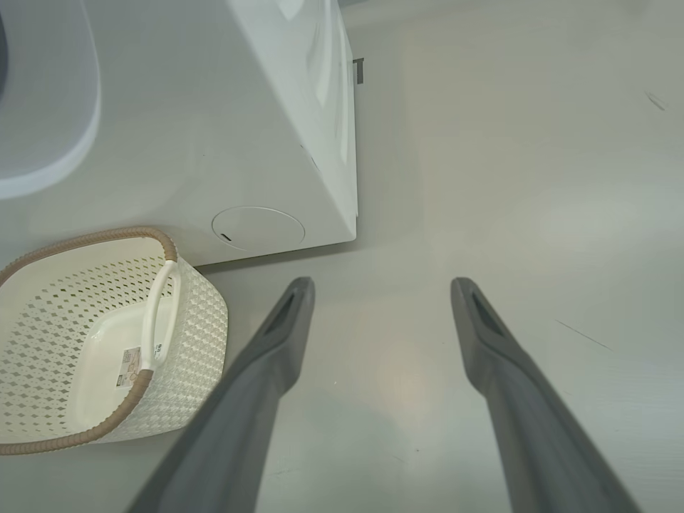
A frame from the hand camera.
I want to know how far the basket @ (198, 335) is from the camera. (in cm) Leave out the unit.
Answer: 39.8
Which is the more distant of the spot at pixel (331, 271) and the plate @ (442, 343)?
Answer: no plate visible
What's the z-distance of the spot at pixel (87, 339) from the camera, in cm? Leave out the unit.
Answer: 53.4
